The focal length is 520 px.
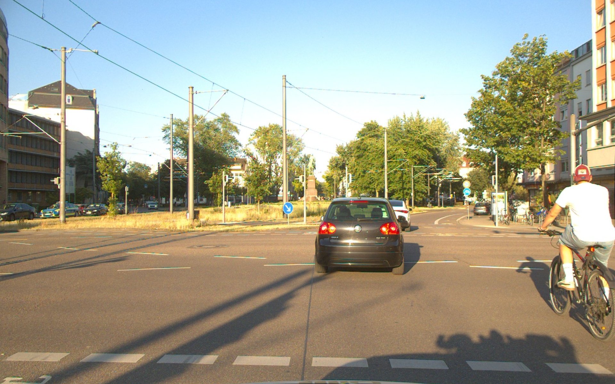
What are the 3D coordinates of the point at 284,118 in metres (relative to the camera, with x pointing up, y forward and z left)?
(5.57, 43.05, 2.33)

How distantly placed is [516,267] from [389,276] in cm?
320

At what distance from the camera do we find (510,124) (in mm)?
40482

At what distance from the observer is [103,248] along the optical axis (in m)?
15.8

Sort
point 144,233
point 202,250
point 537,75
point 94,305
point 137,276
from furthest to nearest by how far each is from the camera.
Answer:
point 537,75 → point 144,233 → point 202,250 → point 137,276 → point 94,305

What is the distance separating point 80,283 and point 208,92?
19.8 m

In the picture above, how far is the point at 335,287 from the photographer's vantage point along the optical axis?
860 cm

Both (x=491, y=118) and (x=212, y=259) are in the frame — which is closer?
(x=212, y=259)

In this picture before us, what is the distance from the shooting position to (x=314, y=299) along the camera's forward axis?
7.56 metres

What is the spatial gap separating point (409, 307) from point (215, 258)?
683 cm

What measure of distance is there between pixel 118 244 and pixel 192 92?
12.5m

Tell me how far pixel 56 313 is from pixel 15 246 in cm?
1163

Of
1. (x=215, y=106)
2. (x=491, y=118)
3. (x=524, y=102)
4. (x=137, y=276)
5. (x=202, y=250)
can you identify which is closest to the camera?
(x=137, y=276)

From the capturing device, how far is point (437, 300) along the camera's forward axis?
7.57 meters

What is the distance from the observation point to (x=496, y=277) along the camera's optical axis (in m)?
9.65

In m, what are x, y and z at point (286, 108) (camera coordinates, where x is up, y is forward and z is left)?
(6.36, 43.17, 2.17)

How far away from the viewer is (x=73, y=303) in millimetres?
7373

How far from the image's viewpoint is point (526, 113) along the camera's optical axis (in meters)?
39.9

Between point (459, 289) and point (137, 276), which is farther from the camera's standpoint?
point (137, 276)

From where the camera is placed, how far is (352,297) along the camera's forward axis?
7708mm

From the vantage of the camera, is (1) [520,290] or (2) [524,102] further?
(2) [524,102]

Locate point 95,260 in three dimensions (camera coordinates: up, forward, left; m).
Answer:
(-1.69, 12.83, 5.38)

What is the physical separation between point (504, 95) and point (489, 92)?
158cm
